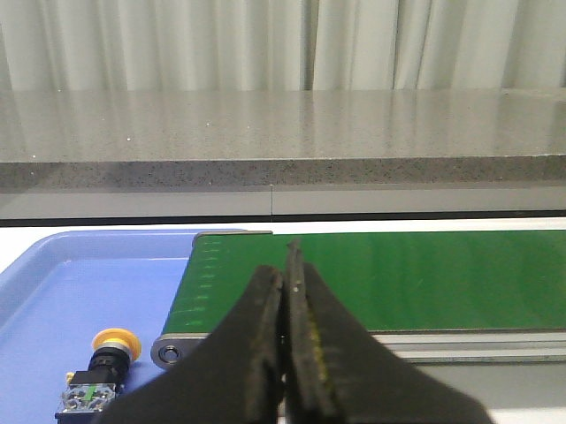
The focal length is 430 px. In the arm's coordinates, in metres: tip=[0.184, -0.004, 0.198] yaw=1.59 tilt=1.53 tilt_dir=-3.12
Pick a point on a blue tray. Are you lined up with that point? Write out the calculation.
Blue tray: at (62, 283)
Where the gripper would land if lowered vertically: below the image
Gap right in the image ≈ -0.223 m
Gap up in the image ≈ 0.297 m
Image right, in the arm's axes = (cos(yaw), sin(yaw)) = (cos(1.59), sin(1.59)) = (-0.019, 1.000)
Image up, in the arm's axes = (-sin(yaw), cos(yaw)) = (-1.000, -0.019)
Move = gap right × image right + gap up × image up = -0.223 × (-0.019, 1.000) + 0.297 × (-1.000, -0.019) = (-0.293, -0.229) m
New position = tip + move = (0.184, -0.004) + (-0.293, -0.229) = (-0.109, -0.233) m
Length of the move = √((-0.293)² + (-0.229)²) = 0.372 m
Lined up (within 0.02 m)? 0.372 ≥ 0.02, so no
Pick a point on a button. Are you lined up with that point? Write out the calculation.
Button: at (102, 371)
Where the gripper would land if lowered vertically: below the image
Gap right in the image ≈ -0.121 m
Gap up in the image ≈ 0.143 m
Image right, in the arm's axes = (cos(yaw), sin(yaw)) = (cos(1.59), sin(1.59)) = (-0.019, 1.000)
Image up, in the arm's axes = (-sin(yaw), cos(yaw)) = (-1.000, -0.019)
Move = gap right × image right + gap up × image up = -0.121 × (-0.019, 1.000) + 0.143 × (-1.000, -0.019) = (-0.141, -0.124) m
New position = tip + move = (0.184, -0.004) + (-0.141, -0.124) = (0.043, -0.128) m
Length of the move = √((-0.141)² + (-0.124)²) = 0.188 m
Lined up (within 0.02 m)? 0.188 ≥ 0.02, so no
